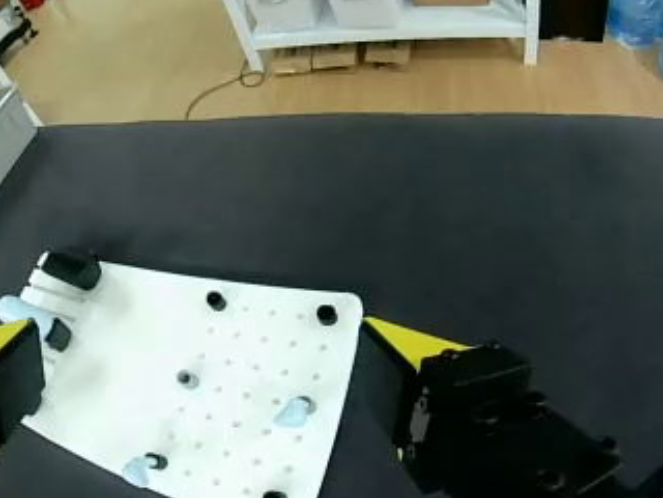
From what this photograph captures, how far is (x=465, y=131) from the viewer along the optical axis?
0.355 metres

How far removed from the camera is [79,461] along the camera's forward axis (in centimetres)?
25.0

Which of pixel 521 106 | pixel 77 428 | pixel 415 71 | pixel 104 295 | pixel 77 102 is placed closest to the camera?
pixel 77 428

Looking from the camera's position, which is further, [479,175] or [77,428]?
[479,175]

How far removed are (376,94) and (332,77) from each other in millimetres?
213

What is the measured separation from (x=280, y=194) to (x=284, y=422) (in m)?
0.184

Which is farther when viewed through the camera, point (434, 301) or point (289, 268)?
point (289, 268)

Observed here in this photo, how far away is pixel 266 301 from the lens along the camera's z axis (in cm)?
30.1

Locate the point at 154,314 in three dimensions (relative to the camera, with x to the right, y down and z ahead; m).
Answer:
(-0.129, 0.052, 0.307)

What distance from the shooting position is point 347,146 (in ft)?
1.218

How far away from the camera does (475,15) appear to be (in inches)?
55.83

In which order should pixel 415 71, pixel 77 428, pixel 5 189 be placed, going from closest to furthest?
1. pixel 77 428
2. pixel 5 189
3. pixel 415 71

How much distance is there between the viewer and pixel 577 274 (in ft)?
0.892

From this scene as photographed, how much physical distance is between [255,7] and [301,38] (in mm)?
216

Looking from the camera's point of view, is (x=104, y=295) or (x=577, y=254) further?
(x=104, y=295)

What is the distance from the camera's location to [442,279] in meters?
0.292

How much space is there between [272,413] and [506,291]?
16.7cm

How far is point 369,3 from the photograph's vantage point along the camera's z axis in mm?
1369

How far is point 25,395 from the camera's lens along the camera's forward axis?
0.271 feet

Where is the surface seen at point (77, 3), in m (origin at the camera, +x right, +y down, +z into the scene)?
(-2.062, -2.059, 2.803)

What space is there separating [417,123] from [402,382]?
31.9 centimetres

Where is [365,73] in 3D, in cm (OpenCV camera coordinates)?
(15.4, -66.0, 159.7)

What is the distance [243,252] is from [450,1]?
1530mm
